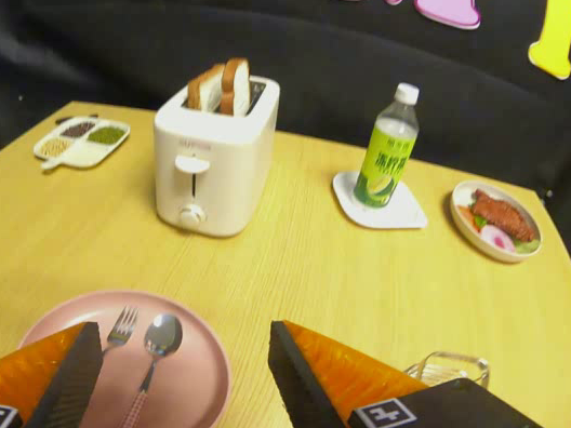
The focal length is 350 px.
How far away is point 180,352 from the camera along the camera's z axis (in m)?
0.311

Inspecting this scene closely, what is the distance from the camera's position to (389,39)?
61.4cm

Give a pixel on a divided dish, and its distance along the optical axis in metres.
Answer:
[81,142], 0.572 metres

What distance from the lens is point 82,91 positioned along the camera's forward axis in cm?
72.4

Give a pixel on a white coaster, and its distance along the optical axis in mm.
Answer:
[380, 205], 536 mm

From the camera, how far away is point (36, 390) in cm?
7.4

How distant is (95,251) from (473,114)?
811 millimetres

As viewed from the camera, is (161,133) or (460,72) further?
(460,72)

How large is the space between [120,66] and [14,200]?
449 millimetres

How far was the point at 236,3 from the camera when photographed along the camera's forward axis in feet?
1.893

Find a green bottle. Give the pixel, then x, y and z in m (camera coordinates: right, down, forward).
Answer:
(388, 157), at (0.145, -0.085, 0.470)

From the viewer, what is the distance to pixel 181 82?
2.324ft

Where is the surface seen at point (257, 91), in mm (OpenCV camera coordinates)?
(-34, -210, 505)

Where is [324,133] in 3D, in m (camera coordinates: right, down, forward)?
(0.094, -0.203, 0.777)

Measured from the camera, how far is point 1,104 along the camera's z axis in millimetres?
698

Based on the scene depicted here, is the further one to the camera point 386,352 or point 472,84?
point 472,84

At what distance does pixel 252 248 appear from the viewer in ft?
1.487

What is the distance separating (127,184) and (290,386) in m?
0.487

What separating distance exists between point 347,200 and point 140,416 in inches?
17.25

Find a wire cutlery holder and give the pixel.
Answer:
(448, 368)

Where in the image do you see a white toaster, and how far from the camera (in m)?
[213, 162], 0.378 m

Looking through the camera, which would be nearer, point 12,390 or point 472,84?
point 12,390
